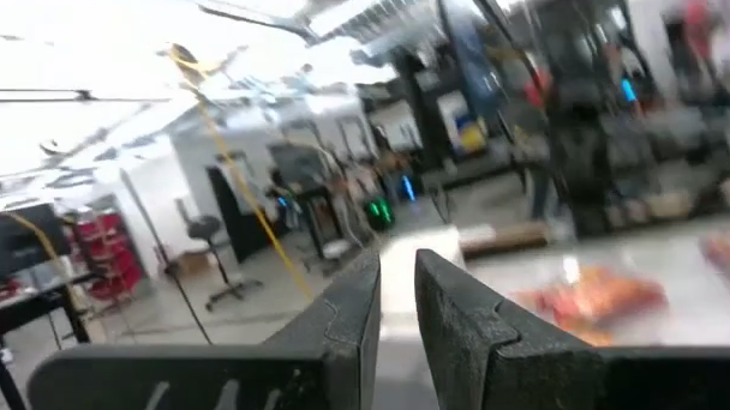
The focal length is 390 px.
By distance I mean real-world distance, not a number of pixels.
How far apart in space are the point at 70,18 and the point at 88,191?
2544 mm

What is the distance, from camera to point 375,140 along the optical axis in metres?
5.171

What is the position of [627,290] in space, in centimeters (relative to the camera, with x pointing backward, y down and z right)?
(-44.8, 10.0, 30.4)

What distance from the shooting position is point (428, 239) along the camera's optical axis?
2.649 feet

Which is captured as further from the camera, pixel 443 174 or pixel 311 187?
pixel 311 187

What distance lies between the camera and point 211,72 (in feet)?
15.336

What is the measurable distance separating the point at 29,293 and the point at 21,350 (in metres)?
1.036

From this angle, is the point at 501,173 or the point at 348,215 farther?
the point at 348,215

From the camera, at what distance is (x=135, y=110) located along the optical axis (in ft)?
15.539

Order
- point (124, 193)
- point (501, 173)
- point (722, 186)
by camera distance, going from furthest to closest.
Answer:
point (124, 193) > point (501, 173) > point (722, 186)

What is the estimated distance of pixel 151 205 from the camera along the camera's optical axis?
549.8cm

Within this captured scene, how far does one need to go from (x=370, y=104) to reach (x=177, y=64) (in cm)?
235.0

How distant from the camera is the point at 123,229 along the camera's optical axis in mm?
5457

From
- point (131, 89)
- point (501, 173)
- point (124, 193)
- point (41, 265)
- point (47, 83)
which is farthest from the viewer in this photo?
point (124, 193)

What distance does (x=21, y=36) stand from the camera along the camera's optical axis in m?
3.281

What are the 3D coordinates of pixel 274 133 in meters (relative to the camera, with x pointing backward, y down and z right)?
(-5.307, -0.975, -1.240)

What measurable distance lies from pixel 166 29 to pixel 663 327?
4.538 m

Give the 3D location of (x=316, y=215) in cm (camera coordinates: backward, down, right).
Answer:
(-470.2, 12.3, -58.9)

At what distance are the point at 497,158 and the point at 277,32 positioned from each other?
3996 mm

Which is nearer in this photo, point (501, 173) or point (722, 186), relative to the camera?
point (722, 186)

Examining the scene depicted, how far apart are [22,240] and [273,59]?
11.025 ft

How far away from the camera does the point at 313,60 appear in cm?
492.0

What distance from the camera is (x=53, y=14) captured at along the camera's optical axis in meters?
3.250
